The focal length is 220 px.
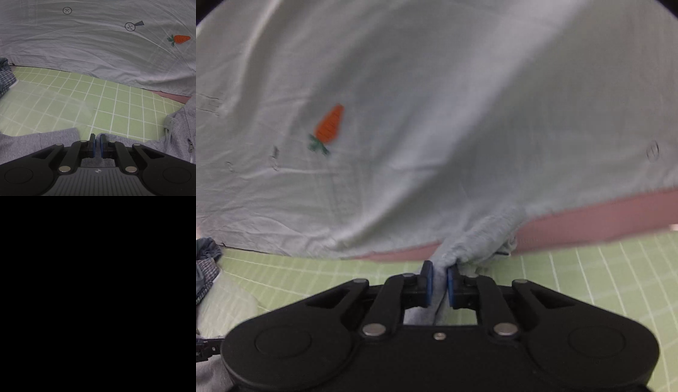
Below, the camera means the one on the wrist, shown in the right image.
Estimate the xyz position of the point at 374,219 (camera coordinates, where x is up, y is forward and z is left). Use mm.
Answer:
(-14, 296, 91)

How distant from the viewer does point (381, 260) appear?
12.55 inches

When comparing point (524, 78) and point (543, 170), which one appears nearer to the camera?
point (524, 78)

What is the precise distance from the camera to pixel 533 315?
0.063 metres

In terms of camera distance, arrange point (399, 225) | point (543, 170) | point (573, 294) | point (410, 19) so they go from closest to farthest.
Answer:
point (410, 19), point (573, 294), point (543, 170), point (399, 225)

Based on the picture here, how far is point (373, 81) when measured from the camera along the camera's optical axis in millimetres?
195

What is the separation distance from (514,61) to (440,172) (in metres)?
0.145

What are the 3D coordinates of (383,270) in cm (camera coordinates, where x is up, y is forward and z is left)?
(-8.7, 30.5, 8.3)

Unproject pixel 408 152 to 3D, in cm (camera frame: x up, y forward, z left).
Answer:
(6.2, 24.1, 3.7)

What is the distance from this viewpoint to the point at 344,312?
62 mm

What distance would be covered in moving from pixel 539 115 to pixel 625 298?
240 millimetres

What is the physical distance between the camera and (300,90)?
0.200 metres

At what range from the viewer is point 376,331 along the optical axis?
2.12 inches

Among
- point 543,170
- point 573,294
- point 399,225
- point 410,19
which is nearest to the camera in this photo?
point 410,19

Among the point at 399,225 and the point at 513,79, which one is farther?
the point at 399,225

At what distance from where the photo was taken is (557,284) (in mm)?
234

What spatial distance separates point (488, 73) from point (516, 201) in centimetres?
16.1

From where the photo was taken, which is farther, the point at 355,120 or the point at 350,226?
the point at 350,226

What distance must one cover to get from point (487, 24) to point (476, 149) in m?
0.136

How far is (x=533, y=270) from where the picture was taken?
0.261m

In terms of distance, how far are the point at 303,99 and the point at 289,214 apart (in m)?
0.224

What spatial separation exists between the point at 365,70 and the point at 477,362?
0.243 m

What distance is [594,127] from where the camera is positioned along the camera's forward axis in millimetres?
214
